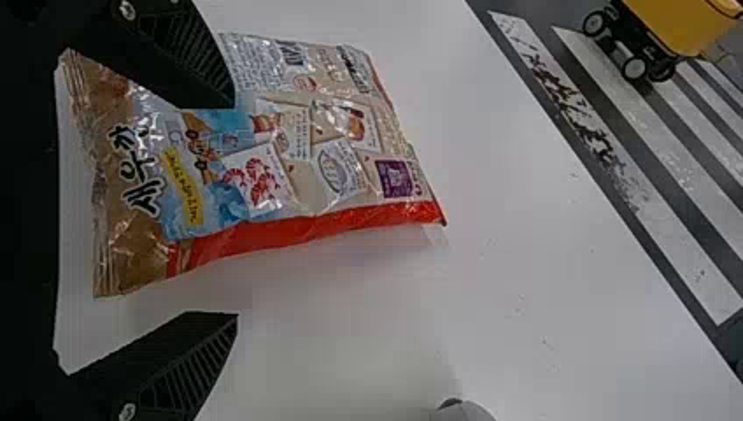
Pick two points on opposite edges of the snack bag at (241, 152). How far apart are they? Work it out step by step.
Physical span: about 18.4 cm
Opposite edges: (94, 173), (400, 131)
Span in pixels = sqrt((400 - 94)^2 + (173 - 131)^2) = 309 px
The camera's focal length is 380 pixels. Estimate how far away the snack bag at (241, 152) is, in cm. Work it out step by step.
Distance from the camera = focal length * physical span / span in pixels = 380 * 18.4 / 309 = 22.6 cm
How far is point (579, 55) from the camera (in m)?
2.90
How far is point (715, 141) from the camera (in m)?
3.15
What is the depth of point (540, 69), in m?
2.46
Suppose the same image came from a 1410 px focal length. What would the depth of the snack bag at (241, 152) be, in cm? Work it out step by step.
Distance from the camera = focal length * physical span / span in pixels = 1410 * 18.4 / 309 = 84.0 cm
